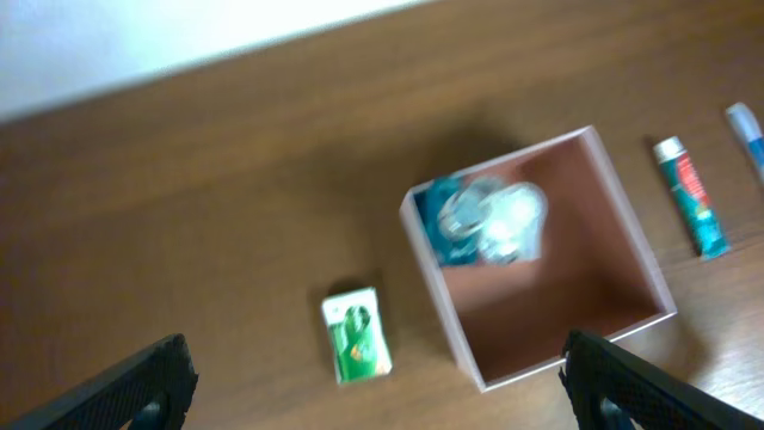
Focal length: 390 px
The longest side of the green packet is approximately 88 millimetres.
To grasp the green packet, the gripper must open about 53 millimetres.
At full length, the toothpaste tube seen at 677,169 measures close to 145 millimetres.
